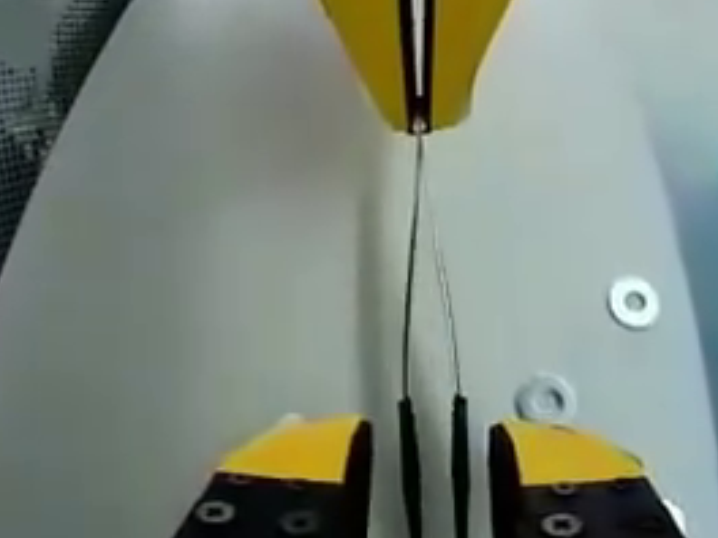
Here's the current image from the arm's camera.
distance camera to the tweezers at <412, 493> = 13cm
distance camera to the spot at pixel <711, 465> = 13cm
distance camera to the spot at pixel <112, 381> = 15cm
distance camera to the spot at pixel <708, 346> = 14cm
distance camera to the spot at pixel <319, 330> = 15cm
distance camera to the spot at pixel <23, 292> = 16cm
